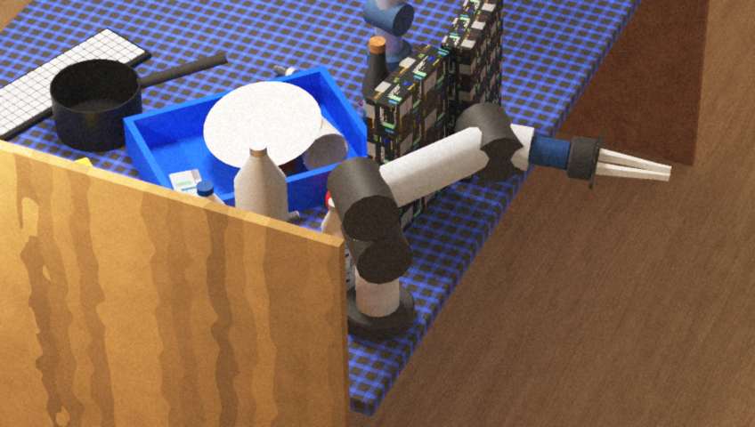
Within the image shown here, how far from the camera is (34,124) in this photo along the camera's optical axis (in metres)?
4.38

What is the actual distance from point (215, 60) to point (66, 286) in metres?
0.74

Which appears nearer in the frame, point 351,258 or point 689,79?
point 351,258

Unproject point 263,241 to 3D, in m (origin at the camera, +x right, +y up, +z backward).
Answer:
(-0.171, -0.042, -3.492)

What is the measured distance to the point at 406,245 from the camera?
3.80m

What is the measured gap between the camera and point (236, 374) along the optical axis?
3708 millimetres

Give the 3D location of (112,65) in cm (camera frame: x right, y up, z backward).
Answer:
(-50.2, 28.1, -438.9)

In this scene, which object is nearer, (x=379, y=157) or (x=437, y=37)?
(x=379, y=157)

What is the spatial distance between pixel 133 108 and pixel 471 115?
0.70 m

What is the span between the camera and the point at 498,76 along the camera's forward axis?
14.020ft

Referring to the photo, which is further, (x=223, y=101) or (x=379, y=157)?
(x=223, y=101)

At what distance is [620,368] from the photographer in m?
4.99

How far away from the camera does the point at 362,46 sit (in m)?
4.57

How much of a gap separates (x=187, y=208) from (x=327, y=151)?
2.607 feet

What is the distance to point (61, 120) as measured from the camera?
14.111ft

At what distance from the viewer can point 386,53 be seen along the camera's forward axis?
176.38 inches

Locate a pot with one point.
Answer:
[106,99]

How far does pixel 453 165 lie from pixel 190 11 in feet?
3.31
